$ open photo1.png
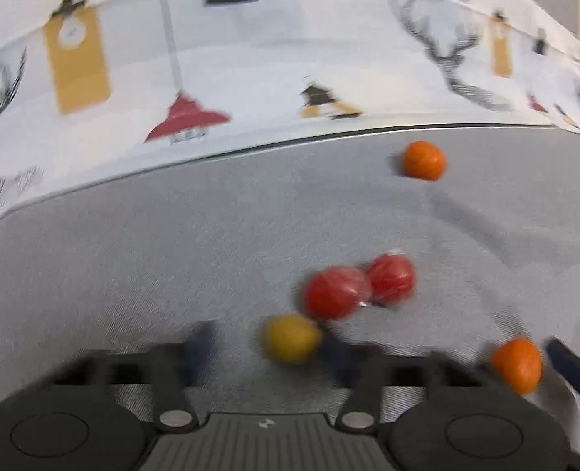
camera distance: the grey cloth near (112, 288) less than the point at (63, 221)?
yes

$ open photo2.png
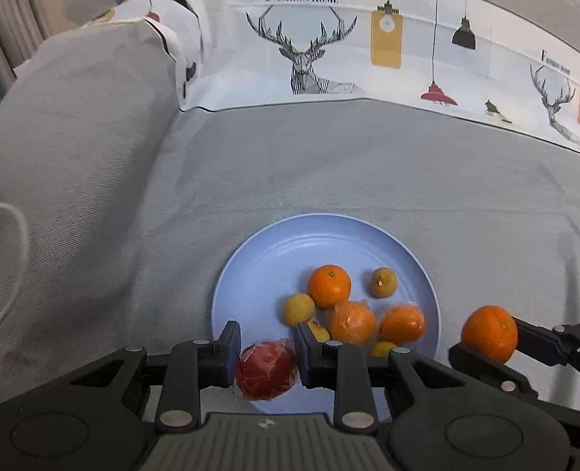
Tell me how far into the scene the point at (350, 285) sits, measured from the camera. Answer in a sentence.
That's 25.9 centimeters.

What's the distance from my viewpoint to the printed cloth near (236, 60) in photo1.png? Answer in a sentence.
It's 27.8 centimeters away.

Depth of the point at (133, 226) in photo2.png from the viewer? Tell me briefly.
Roughly 28.1 centimeters from the viewpoint.

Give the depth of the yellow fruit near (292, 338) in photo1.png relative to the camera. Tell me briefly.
Roughly 14.3 centimeters from the viewpoint.

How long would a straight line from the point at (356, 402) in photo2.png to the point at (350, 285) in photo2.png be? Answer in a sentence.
I get 19.7 centimeters.

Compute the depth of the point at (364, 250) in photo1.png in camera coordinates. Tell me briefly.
19.2 centimeters from the camera.

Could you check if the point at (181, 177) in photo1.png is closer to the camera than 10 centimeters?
no

